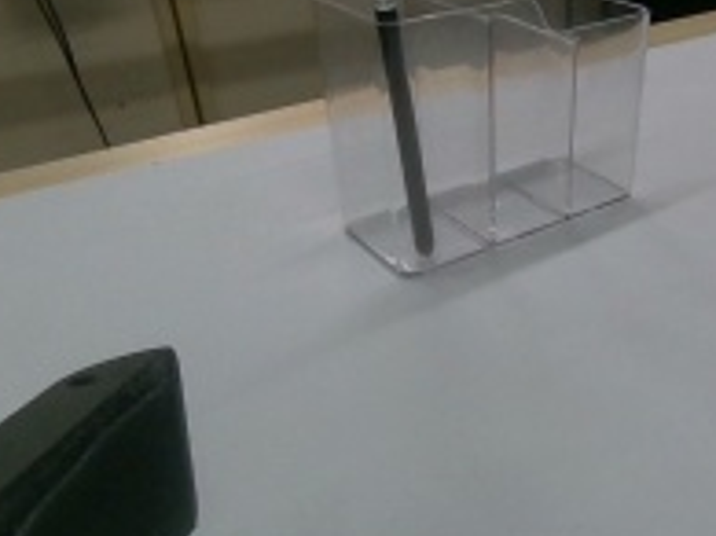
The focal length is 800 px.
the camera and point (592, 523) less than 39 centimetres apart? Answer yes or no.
Yes
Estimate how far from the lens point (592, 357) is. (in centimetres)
26.6 centimetres
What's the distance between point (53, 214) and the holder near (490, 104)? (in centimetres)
22.2 centimetres
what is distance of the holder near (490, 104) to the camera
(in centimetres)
30.0 centimetres
